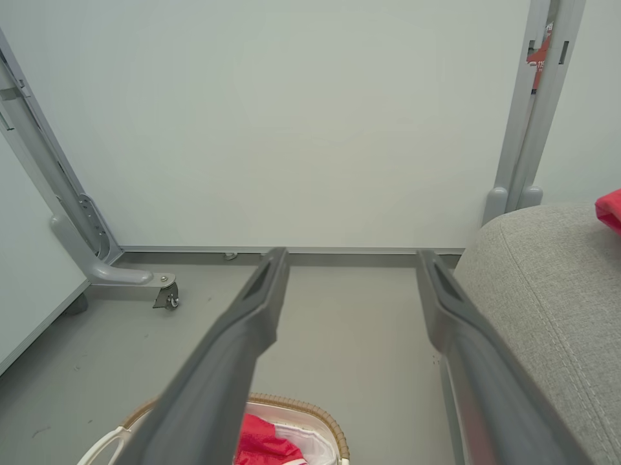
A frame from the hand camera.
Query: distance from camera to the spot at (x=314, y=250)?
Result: 32.3 inches
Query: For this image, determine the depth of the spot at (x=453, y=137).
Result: 23.9 inches
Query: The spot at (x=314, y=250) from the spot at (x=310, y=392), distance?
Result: 14.0 inches
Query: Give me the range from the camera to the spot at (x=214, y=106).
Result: 26.5 inches
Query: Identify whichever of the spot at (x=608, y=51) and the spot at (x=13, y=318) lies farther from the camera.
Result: The spot at (x=13, y=318)
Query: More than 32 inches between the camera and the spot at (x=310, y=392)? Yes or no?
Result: No
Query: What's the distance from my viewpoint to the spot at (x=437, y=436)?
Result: 18.5 inches
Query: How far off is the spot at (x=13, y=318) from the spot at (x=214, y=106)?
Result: 23.2 inches
